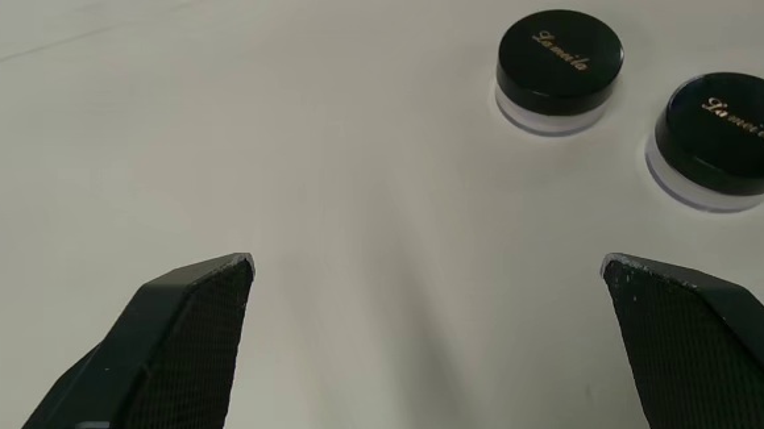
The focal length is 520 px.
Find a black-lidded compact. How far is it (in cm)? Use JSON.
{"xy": [725, 146], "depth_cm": 18.6}
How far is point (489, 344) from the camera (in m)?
0.19
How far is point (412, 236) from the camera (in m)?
0.21
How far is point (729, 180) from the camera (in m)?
0.18
